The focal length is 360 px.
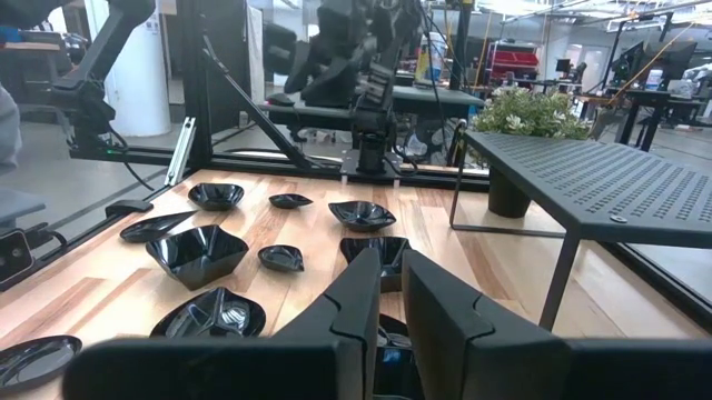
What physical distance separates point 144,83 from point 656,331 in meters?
3.413

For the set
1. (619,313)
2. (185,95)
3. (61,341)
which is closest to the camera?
(61,341)

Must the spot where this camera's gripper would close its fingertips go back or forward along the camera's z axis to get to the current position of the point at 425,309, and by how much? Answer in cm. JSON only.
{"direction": "back", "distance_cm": 2.7}

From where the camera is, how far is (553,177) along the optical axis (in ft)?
1.157

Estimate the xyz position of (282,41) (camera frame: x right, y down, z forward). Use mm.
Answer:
(-101, -219, 491)

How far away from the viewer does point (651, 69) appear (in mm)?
3030

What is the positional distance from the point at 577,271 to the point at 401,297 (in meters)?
0.241

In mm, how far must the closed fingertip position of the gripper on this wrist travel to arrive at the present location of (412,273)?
19

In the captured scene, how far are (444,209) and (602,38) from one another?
11.385 feet

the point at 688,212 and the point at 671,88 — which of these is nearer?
the point at 688,212

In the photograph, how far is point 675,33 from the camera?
297.0cm

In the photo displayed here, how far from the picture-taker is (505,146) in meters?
0.466

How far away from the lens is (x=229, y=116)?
80.1 cm

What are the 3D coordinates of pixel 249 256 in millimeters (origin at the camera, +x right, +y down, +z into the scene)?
(-127, 64, 430)

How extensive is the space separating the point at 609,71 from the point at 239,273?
3.796 metres

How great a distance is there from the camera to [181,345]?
36mm

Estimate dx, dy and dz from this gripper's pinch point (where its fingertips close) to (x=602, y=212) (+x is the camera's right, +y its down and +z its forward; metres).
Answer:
(0.178, -0.010, 0.166)

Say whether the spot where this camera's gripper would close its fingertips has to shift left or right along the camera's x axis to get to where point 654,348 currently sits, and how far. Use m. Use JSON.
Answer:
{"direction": "right", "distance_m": 0.019}

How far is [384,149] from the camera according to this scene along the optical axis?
2.438 ft

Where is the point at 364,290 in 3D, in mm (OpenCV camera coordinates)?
(2, 19, 77)

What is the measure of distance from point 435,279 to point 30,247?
19.86 inches

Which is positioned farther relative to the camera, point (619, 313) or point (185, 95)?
point (185, 95)

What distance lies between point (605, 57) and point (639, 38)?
26.9 centimetres

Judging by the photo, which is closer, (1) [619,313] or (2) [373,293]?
(2) [373,293]

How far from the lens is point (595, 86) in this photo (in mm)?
3194

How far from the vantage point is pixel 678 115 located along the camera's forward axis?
3.062 m

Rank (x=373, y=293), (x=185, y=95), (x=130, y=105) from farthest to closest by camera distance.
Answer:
(x=130, y=105) → (x=185, y=95) → (x=373, y=293)
